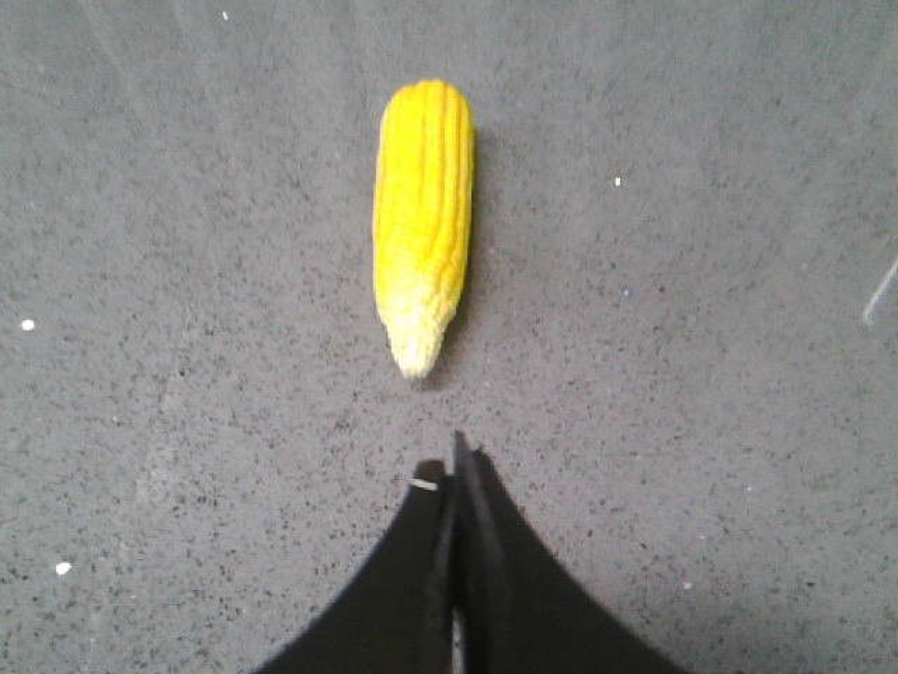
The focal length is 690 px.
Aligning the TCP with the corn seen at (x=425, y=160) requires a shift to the left.
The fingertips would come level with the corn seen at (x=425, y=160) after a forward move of 25 centimeters.
